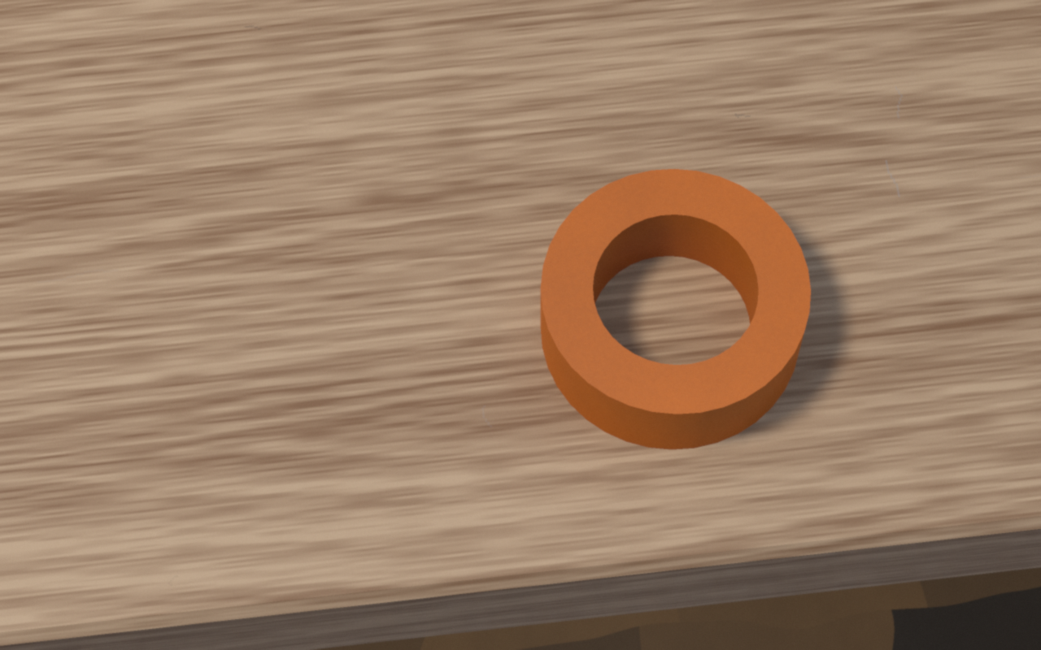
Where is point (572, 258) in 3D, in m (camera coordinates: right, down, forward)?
(0.010, -0.013, 0.456)

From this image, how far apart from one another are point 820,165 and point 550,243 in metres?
0.065

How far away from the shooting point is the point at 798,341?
44.9 cm

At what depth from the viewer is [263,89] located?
1.619 feet

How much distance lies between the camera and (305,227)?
0.480 meters

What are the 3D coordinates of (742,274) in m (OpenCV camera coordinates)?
(0.044, -0.010, 0.465)

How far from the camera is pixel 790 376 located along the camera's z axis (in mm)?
465

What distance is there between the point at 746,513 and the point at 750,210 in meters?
0.059

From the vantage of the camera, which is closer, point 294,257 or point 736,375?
point 736,375

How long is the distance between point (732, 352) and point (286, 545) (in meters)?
0.093

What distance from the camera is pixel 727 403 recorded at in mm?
444

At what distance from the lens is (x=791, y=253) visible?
1.497 ft

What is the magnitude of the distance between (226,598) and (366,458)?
0.126 feet

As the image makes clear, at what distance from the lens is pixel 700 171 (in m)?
0.464

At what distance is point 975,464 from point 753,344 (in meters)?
0.051

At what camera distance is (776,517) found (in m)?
0.455

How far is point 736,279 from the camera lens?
0.471 m

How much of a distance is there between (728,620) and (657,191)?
0.900 metres

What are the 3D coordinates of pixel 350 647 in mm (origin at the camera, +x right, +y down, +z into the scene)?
(-96, 183, 1331)
